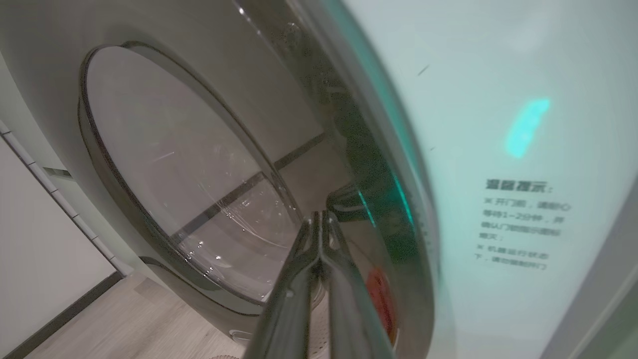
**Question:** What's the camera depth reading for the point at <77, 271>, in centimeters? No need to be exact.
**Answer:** 89 cm.

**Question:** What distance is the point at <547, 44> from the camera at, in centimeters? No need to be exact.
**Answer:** 8 cm.

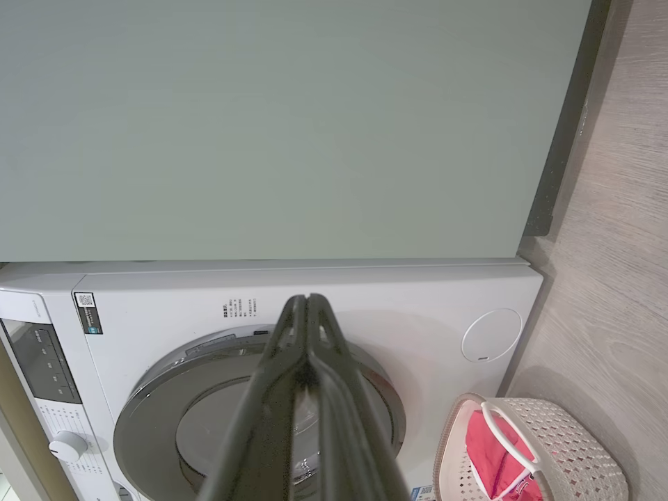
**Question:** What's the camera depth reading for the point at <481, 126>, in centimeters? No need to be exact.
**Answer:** 48 cm.

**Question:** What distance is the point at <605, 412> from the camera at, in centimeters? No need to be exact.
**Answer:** 50 cm.

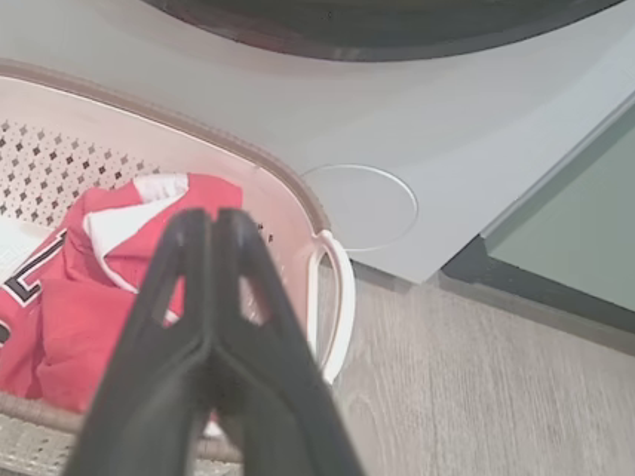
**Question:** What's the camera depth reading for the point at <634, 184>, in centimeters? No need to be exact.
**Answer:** 63 cm.

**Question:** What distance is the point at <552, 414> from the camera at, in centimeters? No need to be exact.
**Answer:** 77 cm.

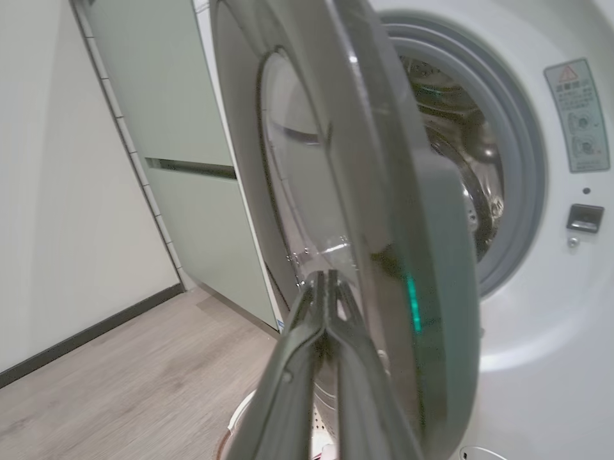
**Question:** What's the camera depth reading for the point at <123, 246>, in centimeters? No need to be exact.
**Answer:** 110 cm.

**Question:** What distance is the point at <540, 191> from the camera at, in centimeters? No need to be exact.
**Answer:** 27 cm.

